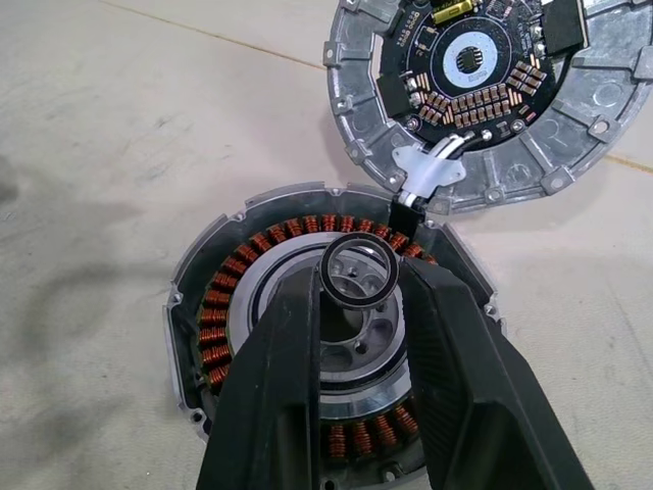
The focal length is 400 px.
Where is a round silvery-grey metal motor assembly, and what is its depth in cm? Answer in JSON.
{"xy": [486, 102], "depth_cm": 11.7}
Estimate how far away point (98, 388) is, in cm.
12.4
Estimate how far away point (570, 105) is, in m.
0.106
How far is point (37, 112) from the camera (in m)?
0.209
